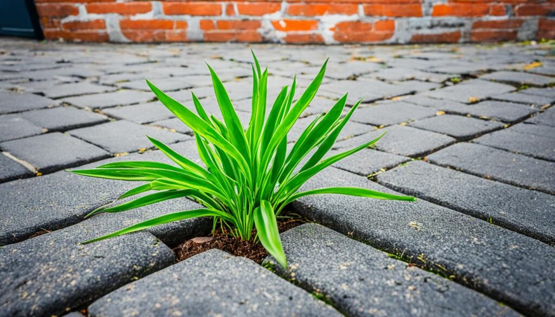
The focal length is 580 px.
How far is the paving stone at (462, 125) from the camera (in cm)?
106.4
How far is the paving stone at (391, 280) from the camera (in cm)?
44.5
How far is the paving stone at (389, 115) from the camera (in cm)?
119.0
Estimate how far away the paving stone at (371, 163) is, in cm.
83.0
